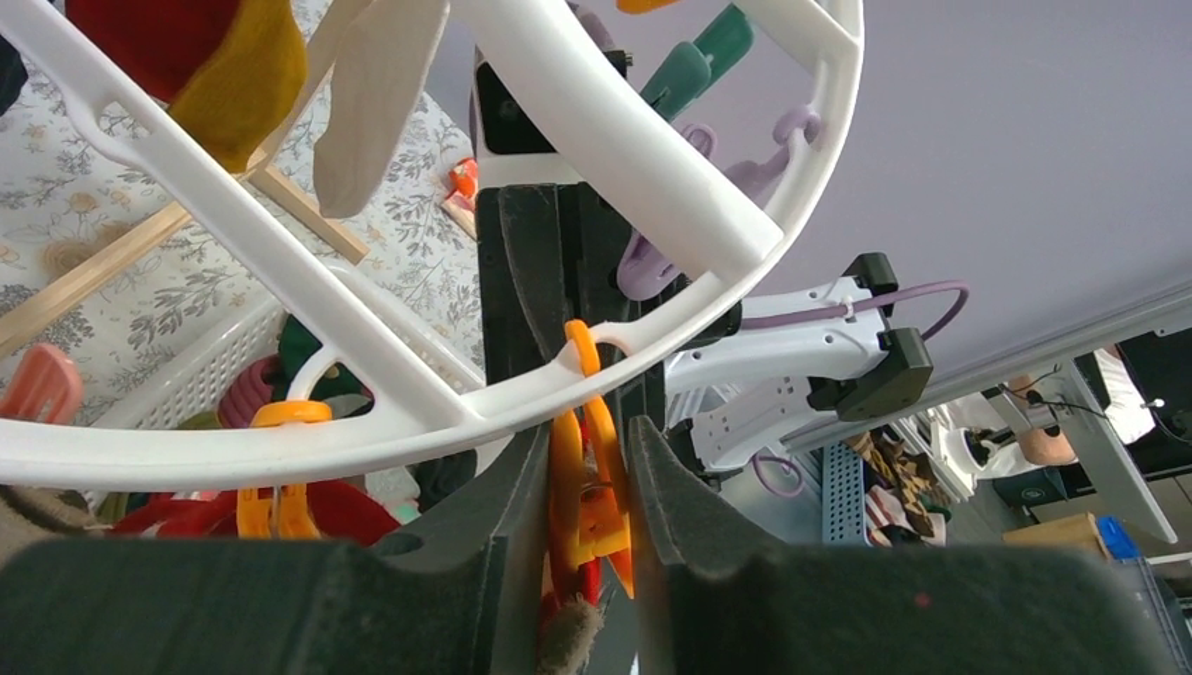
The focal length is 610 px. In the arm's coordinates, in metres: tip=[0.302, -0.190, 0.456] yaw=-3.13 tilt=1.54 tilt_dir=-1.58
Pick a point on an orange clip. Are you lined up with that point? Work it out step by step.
Orange clip: at (589, 502)
Where the gripper would land if lowered vertically: (206, 667)
Offset right in the image ≈ 0.000 m
Offset up in the image ≈ -0.022 m (as if seen from straight overhead; perspective puts the point's pixel above the landing spot)
Image right, in the arm's axes = (cos(yaw), sin(yaw)) = (cos(-3.13), sin(-3.13)) = (-1.000, -0.012)
Image up, in the arm's axes = (-sin(yaw), cos(yaw)) = (0.012, -1.000)
Move = offset right × image right + offset up × image up = 0.000 × (-1.000, -0.012) + (-0.022) × (0.012, -1.000) = (0.000, 0.022) m
New position = tip + move = (0.302, -0.190) + (0.000, 0.022) = (0.302, -0.168) m
Distance to move = √(0.000² + 0.022²) = 0.022 m
Lined up (within 0.02 m)? 0.022 ≥ 0.02, so no
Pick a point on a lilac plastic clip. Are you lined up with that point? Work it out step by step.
Lilac plastic clip: at (647, 273)
Where the gripper would land if lowered vertically: (206, 667)
Offset right in the image ≈ 0.033 m
Offset up in the image ≈ 0.078 m
Image right, in the arm's axes = (cos(yaw), sin(yaw)) = (cos(-3.13), sin(-3.13)) = (-1.000, -0.012)
Image up, in the arm's axes = (-sin(yaw), cos(yaw)) = (0.012, -1.000)
Move = offset right × image right + offset up × image up = 0.033 × (-1.000, -0.012) + 0.078 × (0.012, -1.000) = (-0.032, -0.078) m
New position = tip + move = (0.302, -0.190) + (-0.032, -0.078) = (0.270, -0.268) m
Distance to move = √((-0.032)² + (-0.078)²) = 0.084 m
Lined up (within 0.02 m)? 0.084 ≥ 0.02, so no
